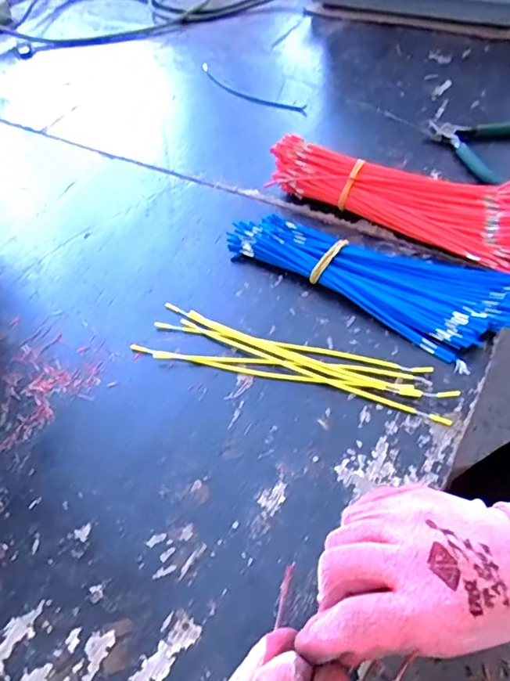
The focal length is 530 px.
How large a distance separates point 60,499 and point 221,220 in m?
0.303

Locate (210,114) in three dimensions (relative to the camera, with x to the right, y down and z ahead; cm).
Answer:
(-5.6, -28.6, 67.2)

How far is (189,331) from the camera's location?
45.3cm

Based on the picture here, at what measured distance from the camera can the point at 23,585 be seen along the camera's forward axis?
13.26 inches

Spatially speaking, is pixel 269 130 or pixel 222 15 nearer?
pixel 269 130

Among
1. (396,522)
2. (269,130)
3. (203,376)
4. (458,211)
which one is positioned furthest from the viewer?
(269,130)

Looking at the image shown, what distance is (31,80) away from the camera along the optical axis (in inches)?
29.70

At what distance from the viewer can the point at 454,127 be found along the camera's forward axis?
22.69 inches

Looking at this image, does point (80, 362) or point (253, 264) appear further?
point (253, 264)

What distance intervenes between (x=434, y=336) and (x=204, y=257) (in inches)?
8.78

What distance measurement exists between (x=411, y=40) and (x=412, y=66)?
0.238 ft

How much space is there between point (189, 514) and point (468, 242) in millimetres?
325

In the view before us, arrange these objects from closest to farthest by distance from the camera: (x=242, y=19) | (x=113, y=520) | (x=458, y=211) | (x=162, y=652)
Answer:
(x=162, y=652)
(x=113, y=520)
(x=458, y=211)
(x=242, y=19)

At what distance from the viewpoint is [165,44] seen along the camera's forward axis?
2.658 ft

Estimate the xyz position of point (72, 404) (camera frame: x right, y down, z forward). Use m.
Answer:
(-0.145, 0.051, 0.420)

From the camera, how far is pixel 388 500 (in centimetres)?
26.8

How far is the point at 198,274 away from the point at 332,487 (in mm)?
237

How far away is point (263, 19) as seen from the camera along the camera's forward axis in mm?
845

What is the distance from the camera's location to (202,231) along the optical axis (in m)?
0.531

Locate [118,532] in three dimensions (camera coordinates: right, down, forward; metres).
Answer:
(-0.091, 0.128, 0.352)

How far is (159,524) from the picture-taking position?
0.352 m

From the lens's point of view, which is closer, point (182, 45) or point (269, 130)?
point (269, 130)

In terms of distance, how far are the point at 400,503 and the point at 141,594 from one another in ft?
0.564
